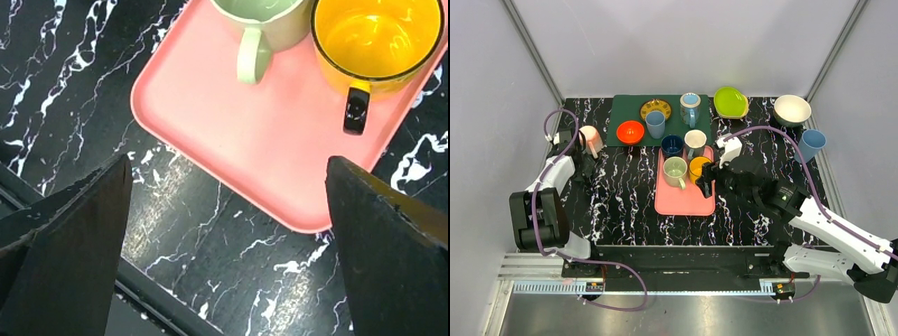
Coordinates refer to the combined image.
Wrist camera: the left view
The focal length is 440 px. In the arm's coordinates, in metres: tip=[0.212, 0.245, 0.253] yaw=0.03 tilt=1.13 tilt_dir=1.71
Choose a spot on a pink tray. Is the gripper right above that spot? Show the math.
Pink tray: pixel (251, 150)
Going straight down, the gripper lands at: (294, 196)
Error right in the picture ~ -0.036 m
Error up in the picture ~ 0.041 m
Picture right, in the arm's axes = (cos(yaw), sin(yaw)) = (cos(0.03), sin(0.03)) = (1.000, 0.030)
Picture up, in the arm's axes = (-sin(yaw), cos(yaw)) = (-0.030, 1.000)
Move = error right * picture right + error up * picture up = -0.036 * (1.000, 0.030) + 0.041 * (-0.030, 1.000) = (-0.037, 0.040) m
New position = tip + move = (0.212, 0.245) + (-0.037, 0.040) = (0.175, 0.285) m
Length of the move = sqrt((-0.037)**2 + 0.040**2) = 0.054 m
Lined up (within 0.02 m)? 0.054 >= 0.02, so no
